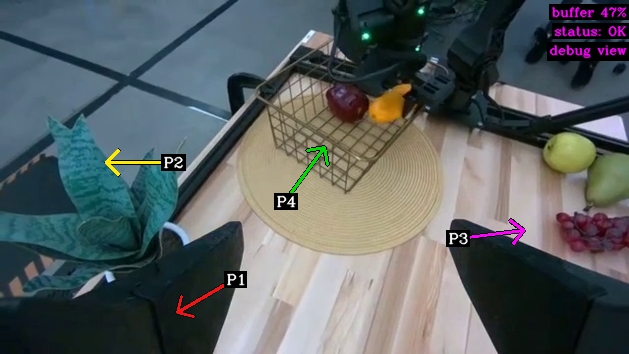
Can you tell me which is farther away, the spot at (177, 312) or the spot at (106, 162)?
spot at (106, 162)
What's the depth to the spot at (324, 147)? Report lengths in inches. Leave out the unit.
21.5
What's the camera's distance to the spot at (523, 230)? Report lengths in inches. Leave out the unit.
20.4
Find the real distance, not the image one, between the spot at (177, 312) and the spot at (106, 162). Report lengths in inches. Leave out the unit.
11.2
